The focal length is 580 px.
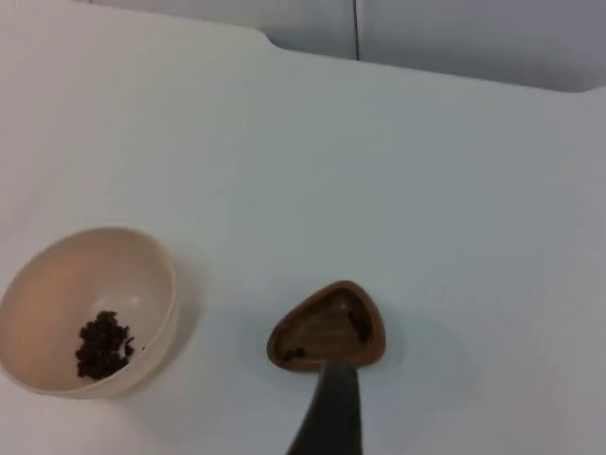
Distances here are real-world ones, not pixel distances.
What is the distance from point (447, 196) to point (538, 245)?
3.66 inches

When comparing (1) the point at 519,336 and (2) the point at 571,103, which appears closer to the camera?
(1) the point at 519,336

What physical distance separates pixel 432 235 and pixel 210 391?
239 mm

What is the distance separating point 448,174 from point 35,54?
569 millimetres

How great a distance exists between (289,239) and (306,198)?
0.051m

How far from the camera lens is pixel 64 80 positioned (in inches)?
28.90

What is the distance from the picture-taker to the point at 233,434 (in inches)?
17.56

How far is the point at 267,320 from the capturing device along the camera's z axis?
49.9 cm

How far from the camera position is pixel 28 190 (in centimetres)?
62.8

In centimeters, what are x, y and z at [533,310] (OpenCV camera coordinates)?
(18.9, 5.4, 47.4)

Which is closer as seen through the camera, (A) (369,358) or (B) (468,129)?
(A) (369,358)

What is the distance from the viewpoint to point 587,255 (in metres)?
0.497

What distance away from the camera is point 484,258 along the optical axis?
1.666 ft

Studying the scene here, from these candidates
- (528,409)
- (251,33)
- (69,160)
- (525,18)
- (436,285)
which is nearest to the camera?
(528,409)

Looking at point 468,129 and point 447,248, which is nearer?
point 447,248

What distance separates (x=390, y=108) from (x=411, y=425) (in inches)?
13.61

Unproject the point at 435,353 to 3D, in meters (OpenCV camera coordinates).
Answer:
(0.107, 0.087, 0.463)

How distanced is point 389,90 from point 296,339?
0.323 meters

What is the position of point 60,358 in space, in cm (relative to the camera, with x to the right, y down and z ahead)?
(-20.0, 9.5, 48.2)

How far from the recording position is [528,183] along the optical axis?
0.550 metres

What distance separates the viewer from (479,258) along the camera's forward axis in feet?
1.668

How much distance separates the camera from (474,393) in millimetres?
441

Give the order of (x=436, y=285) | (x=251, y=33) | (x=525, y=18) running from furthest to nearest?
1. (x=251, y=33)
2. (x=525, y=18)
3. (x=436, y=285)
